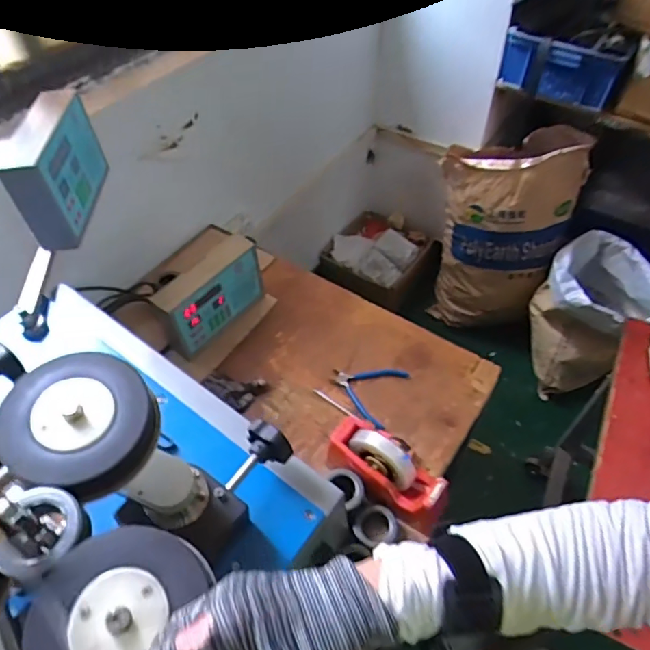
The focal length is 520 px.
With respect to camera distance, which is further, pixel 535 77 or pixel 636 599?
pixel 535 77

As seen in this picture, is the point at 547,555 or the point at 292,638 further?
the point at 547,555

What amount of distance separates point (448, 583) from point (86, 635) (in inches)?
10.49

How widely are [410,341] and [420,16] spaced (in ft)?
3.241

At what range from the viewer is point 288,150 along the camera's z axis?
6.491 ft

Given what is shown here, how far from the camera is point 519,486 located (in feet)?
5.017

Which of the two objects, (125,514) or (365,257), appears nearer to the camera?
(125,514)

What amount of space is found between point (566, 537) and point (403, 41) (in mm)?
1546

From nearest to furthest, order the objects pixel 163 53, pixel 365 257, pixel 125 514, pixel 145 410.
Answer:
pixel 145 410 → pixel 125 514 → pixel 163 53 → pixel 365 257

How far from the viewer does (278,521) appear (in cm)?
64.8

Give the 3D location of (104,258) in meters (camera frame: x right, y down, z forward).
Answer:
(-0.453, -0.137, 1.061)

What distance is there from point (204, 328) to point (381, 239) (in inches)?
39.42

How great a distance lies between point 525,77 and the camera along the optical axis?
130.3 centimetres

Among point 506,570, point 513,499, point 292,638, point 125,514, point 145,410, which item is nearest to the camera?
point 292,638

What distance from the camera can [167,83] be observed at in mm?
1018

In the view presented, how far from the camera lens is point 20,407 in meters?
0.471

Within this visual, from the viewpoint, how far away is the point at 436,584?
29.9 cm

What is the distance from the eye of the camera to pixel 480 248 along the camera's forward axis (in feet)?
5.134

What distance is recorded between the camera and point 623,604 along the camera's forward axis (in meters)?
0.316

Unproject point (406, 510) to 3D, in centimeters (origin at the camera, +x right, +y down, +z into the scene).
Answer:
(12.5, 28.6, 79.9)

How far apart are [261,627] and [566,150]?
1.406 meters

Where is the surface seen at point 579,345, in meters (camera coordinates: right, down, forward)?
(0.757, 0.060, 1.536)

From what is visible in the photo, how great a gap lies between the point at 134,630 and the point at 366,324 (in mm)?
772
